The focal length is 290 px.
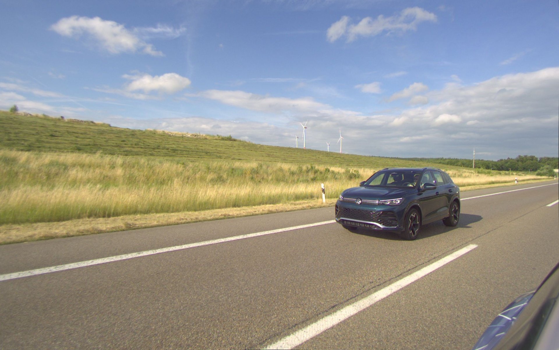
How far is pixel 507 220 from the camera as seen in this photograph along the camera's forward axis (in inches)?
358

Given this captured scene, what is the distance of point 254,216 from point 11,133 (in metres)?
42.0

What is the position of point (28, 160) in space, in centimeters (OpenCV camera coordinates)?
(-1799, -76, 2105)

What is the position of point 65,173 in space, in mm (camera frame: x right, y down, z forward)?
(-14774, 151, 20263)

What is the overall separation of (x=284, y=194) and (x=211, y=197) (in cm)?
435

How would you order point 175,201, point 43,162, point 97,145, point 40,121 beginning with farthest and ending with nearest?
point 40,121 → point 97,145 → point 43,162 → point 175,201

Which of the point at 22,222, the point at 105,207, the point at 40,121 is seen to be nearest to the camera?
the point at 22,222

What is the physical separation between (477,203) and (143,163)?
2703cm

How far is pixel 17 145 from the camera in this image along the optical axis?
3035 centimetres

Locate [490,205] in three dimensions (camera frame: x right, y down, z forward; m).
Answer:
(9.86, 1.49, 13.30)

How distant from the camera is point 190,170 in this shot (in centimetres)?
2824

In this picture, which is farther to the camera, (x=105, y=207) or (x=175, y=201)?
(x=175, y=201)

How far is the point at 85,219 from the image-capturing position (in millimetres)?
9654

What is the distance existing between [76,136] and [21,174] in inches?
1036

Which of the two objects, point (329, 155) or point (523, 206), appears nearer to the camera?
point (523, 206)

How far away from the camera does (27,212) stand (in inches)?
364

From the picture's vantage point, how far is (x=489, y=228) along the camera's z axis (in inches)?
305

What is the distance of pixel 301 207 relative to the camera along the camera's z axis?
12489mm

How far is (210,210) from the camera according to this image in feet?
40.8

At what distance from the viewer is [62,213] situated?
9.76 meters

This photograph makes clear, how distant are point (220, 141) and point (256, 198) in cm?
6433

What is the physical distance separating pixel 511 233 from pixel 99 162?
90.8 ft

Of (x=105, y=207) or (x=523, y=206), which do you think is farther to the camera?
(x=523, y=206)
